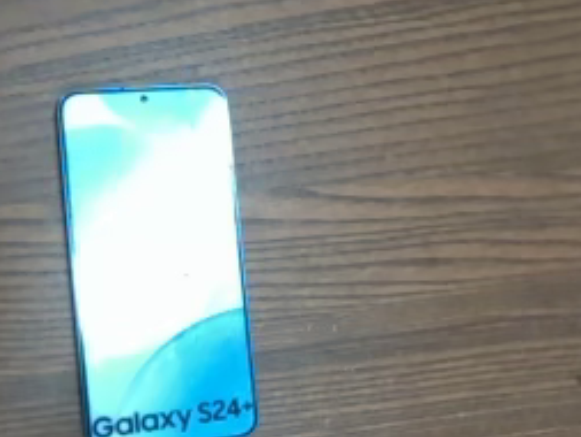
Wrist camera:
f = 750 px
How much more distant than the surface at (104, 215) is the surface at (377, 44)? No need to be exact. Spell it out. Sixty millimetres
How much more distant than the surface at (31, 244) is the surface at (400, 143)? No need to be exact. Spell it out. Sixty-three millimetres
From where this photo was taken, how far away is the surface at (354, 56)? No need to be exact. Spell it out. Three hundred seventy-one millimetres
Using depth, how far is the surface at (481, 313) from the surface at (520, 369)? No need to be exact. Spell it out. Thirty-six millimetres
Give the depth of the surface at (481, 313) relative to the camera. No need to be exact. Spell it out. Three hundred eighty-three millimetres
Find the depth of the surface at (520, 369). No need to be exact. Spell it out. Three hundred eighty-eight millimetres
